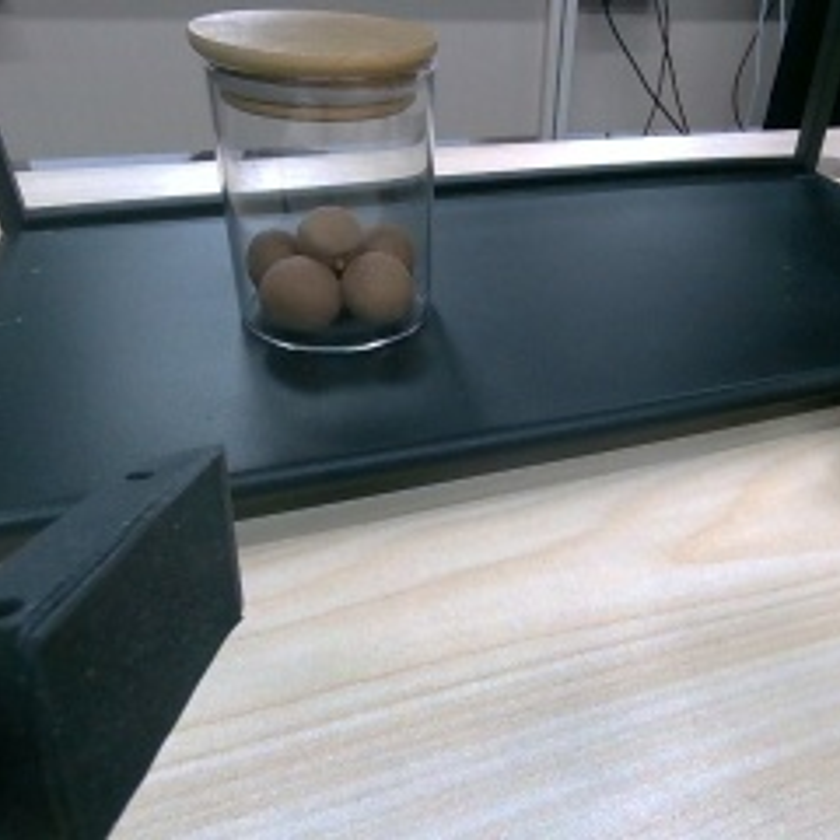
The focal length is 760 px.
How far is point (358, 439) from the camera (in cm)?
20.2
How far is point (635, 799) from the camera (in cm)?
13.3
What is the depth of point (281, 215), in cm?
21.2
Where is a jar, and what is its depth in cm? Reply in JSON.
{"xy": [316, 75], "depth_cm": 18.8}
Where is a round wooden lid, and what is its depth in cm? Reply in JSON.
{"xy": [271, 43], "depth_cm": 19.2}
